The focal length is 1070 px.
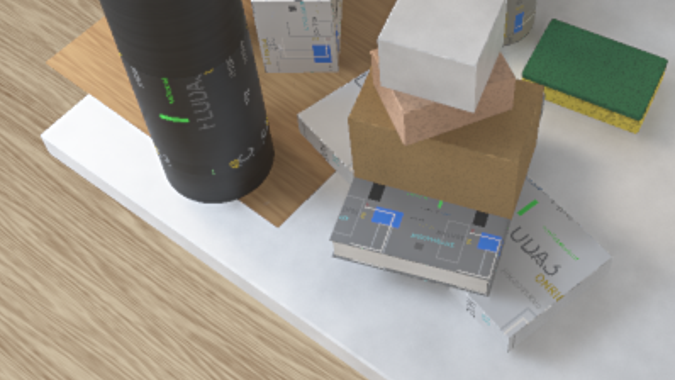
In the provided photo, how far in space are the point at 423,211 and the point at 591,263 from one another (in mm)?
129

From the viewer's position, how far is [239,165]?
81.8 cm

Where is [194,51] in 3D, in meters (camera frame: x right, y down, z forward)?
(-0.091, -0.089, 0.702)

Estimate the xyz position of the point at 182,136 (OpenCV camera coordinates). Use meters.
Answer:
(-0.109, -0.038, 0.776)

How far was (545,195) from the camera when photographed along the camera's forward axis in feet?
2.631

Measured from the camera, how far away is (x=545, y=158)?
0.851 meters

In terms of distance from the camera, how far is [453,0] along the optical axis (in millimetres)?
672

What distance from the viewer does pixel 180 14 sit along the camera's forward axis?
2.202ft

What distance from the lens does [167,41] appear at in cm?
68.9

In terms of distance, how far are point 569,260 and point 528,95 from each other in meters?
0.129

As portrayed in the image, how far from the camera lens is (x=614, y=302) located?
2.548 feet

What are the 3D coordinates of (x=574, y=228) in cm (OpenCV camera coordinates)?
(17.6, 2.9, 78.5)

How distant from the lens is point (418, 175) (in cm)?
76.0

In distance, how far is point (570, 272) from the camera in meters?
0.765

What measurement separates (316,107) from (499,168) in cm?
20.0
